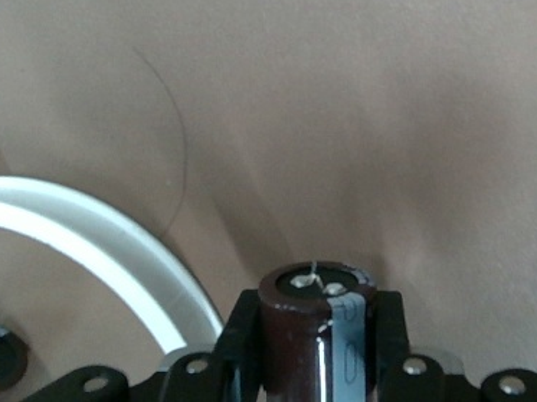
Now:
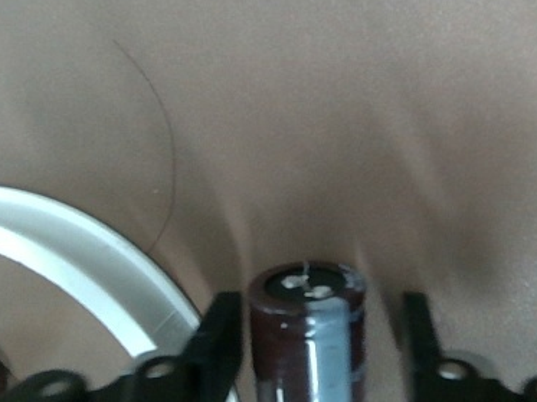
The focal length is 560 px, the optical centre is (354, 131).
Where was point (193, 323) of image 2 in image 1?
[202, 303]
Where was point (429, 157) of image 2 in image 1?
[414, 152]
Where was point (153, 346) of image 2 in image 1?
[167, 319]
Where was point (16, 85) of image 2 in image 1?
[42, 86]
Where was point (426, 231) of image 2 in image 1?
[411, 218]
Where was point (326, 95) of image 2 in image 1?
[322, 97]
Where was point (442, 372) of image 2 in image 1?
on the gripper
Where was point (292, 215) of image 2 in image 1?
[292, 204]
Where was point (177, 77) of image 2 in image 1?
[190, 79]
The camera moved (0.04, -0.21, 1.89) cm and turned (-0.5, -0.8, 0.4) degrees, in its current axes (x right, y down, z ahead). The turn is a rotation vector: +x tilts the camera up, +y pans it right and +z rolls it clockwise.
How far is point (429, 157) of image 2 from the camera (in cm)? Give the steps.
Match in image 1: (414, 152)
Lens distortion: small
Corrected for the turn = (414, 152) rotated by (0.5, 0.8, -0.4) degrees = (422, 147)
Parallax in y = 147 - 157 = -10 px
Pixels from centre = 147 - 131 = 16 px
Depth = (focal length * move down - pixels from centre * move ahead) / parallax = (560 * (-0.21) - 16 * 1.89) / (-10) = (-117.6 - 30.24) / (-10) = -147.84 / (-10) = 14.8 cm
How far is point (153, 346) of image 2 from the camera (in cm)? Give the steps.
Match in image 1: (167, 319)
Lens distortion: small
Corrected for the turn = (167, 319) rotated by (0.5, 0.8, -0.4) degrees = (177, 314)
Parallax in y = 314 - 346 = -32 px
Pixels from centre = 314 - 131 = 183 px
Depth = (focal length * move down - pixels from centre * move ahead) / parallax = (560 * (-0.21) - 183 * 1.89) / (-32) = (-117.6 - 345.87) / (-32) = -463.47 / (-32) = 14.5 cm
